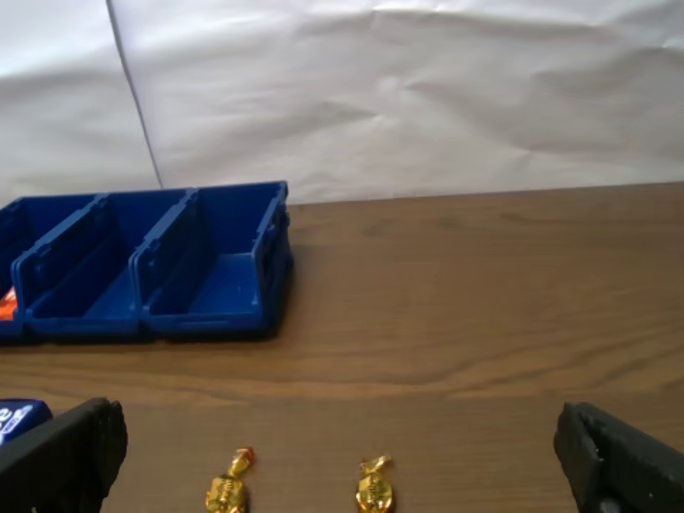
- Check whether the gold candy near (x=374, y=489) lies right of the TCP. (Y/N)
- Y
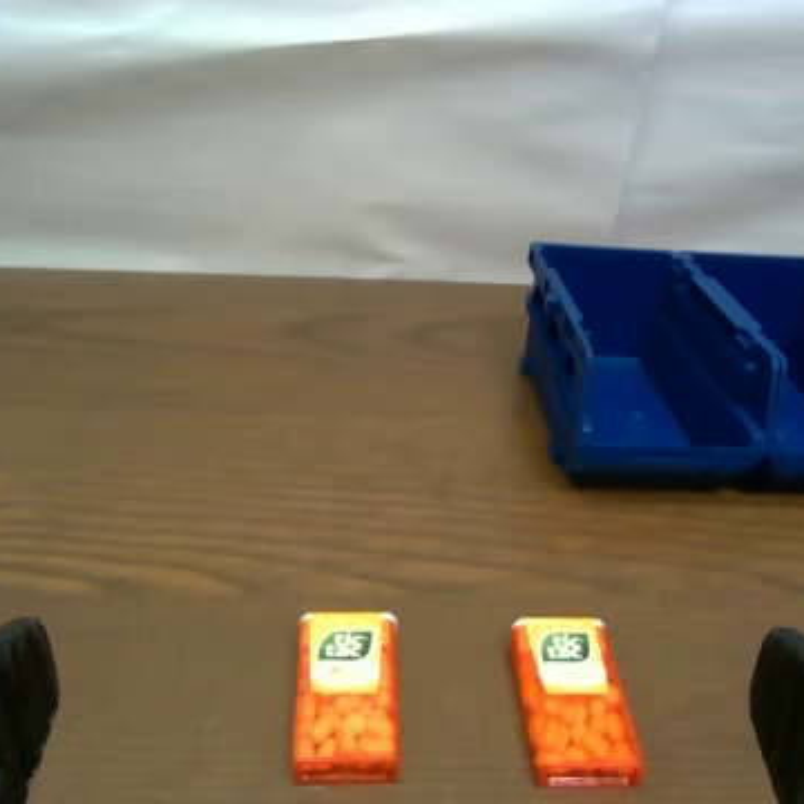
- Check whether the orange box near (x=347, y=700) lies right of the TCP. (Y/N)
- N
